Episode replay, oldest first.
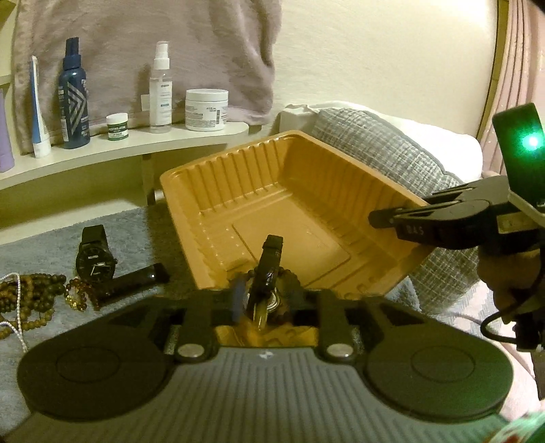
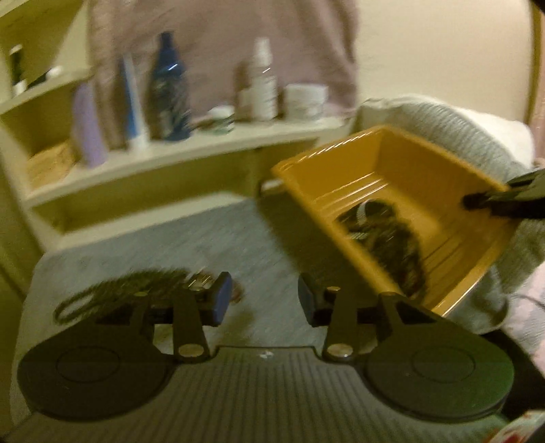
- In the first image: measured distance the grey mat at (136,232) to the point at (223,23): 0.323 meters
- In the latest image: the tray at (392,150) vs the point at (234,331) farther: the tray at (392,150)
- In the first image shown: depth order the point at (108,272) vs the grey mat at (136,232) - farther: the grey mat at (136,232)
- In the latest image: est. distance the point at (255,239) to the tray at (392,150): 0.247 meters
